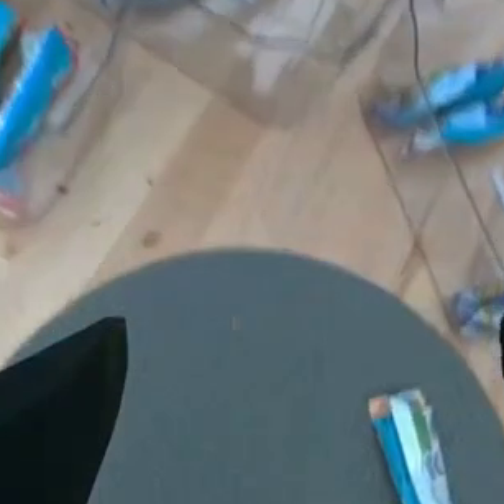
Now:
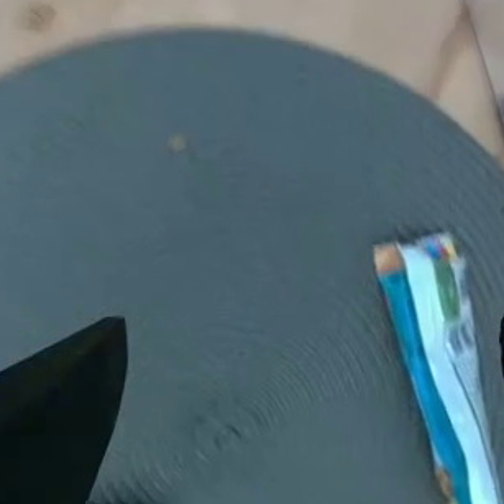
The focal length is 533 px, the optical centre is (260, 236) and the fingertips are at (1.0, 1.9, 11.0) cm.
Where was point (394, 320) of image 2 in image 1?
[386, 454]
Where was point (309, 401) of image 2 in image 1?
out of view
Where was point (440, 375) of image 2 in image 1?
[422, 494]
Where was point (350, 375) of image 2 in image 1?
[356, 500]
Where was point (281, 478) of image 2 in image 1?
out of view
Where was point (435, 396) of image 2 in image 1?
out of view
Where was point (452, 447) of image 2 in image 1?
out of view
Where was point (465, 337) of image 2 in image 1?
[436, 468]
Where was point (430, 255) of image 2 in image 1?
[408, 404]
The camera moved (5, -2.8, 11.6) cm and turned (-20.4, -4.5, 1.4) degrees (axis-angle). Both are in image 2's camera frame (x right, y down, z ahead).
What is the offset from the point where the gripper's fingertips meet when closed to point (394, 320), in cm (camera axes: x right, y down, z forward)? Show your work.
In image 1: (386, 454)
Lens distortion: small
Without the rotation = (386, 454) rotated by (20.4, 4.5, -1.4) degrees = (423, 252)
Shift in y = 252 - 320 = -68 px
Pixels from centre = 252 - 236 = 16 px
Depth = (focal length * move down - pixels from centre * move ahead) / shift = (533 * (-2.8) - 16 * 11.6) / (-68) = (-1492.4 - 185.6) / (-68) = -1678 / (-68) = 24.7 cm
Right of the camera = (x - centre x) * depth / focal length = (394 - 260) * 24.7 / 533 = 6.2 cm
Down from the camera = (y - centre y) * depth / focal length = (320 - 236) * 24.7 / 533 = 3.9 cm
From the fingertips = (right, down, depth) - fingertips = (6.2, 3.9, 24.7) - (1.0, 1.9, 11.0) = (5.2, 2.0, 13.7) cm
If I closed now, would that point be between the fingertips? no
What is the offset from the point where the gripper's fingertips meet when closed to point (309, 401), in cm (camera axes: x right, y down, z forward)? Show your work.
In image 1: out of view, so can't triangulate
Depth by eye ~ 25.9 cm
Right of the camera = (x - centre x) * depth / focal length = (309 - 260) * 25.9 / 533 = 2.4 cm
Down from the camera = (y - centre y) * depth / focal length = (401 - 236) * 25.9 / 533 = 8.0 cm
From the fingertips = (right, down, depth) - fingertips = (2.4, 8.0, 25.9) - (1.0, 1.9, 11.0) = (1.4, 6.1, 14.9) cm
If I closed now, would that point be between the fingertips? no
